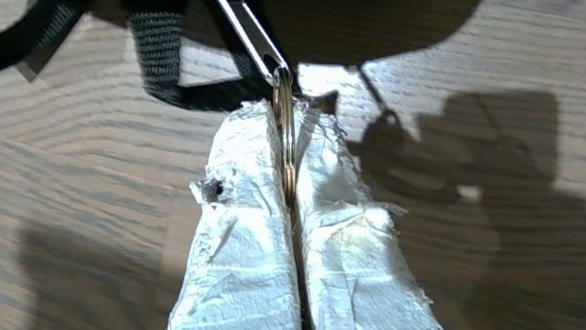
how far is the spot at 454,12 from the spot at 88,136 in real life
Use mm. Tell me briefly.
Somewhere around 210 mm.
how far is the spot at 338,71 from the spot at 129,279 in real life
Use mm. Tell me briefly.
Somewhere around 174 mm.
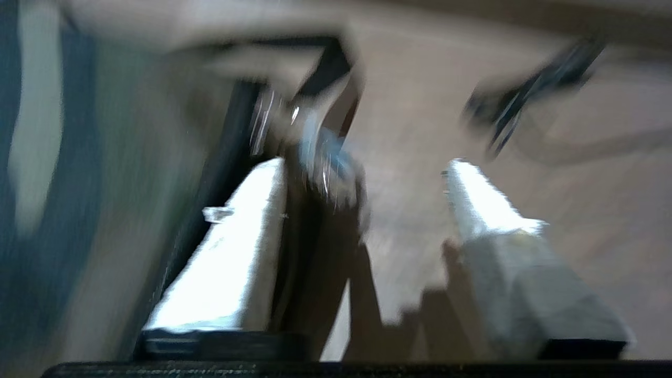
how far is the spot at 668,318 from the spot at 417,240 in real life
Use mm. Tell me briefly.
Somewhere around 180 mm.
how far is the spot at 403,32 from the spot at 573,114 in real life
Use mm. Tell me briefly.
Somewhere around 163 mm.
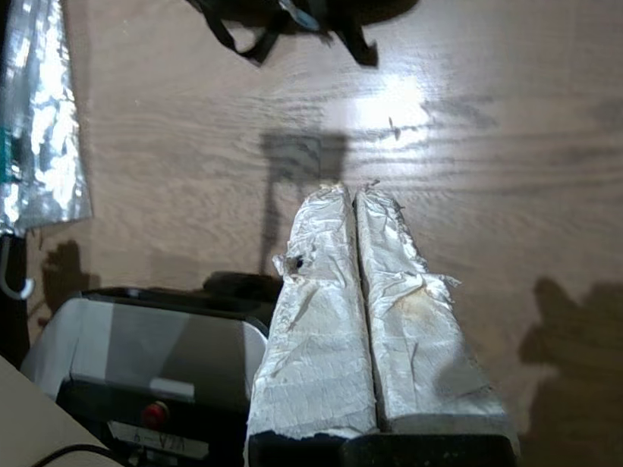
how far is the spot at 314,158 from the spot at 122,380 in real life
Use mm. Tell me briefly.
Somewhere around 390 mm.
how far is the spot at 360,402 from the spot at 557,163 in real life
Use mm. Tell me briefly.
Somewhere around 634 mm.
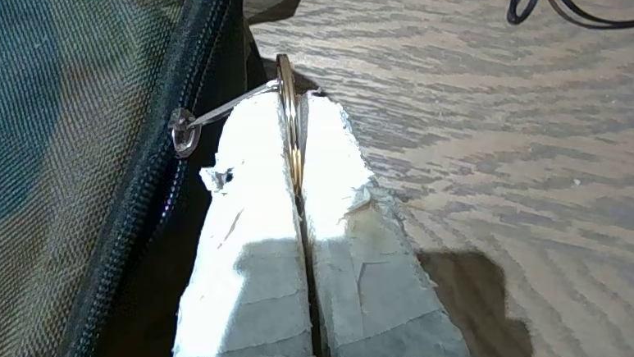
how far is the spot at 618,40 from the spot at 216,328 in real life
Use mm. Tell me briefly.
Somewhere around 313 mm.
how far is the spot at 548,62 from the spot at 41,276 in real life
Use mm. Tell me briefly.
Somewhere around 284 mm.
